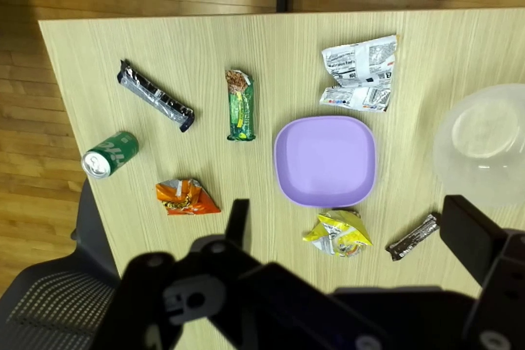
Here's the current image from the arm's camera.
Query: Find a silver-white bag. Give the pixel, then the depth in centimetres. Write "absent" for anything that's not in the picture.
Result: (x=362, y=73), 57 centimetres
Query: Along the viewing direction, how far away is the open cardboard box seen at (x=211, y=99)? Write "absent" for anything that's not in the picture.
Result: absent
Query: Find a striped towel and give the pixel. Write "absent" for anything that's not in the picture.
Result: absent
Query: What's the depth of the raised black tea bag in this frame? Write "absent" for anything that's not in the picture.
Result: absent
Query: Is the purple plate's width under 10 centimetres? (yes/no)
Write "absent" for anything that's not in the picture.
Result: No
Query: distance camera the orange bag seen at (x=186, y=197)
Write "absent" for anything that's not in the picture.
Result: 70 centimetres
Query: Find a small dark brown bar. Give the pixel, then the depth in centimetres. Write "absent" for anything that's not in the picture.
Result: (x=413, y=236), 71 centimetres
